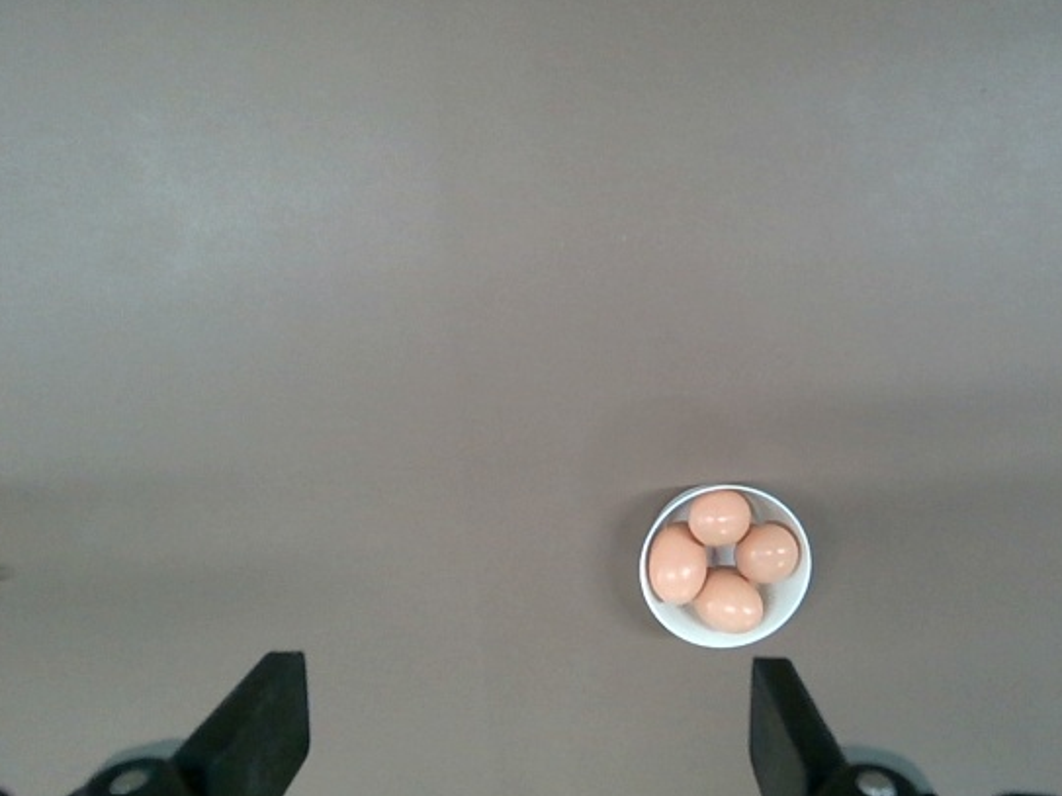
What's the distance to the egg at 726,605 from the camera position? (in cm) Seen from the camera, the egg at 726,605 lies at a depth of 51.4 cm.
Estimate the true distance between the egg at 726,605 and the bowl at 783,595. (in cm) The 3D distance between the egg at 726,605 and the bowl at 783,595 comes to 4.5 cm.
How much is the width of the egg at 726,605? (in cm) The real-world width of the egg at 726,605 is close to 4.5 cm.
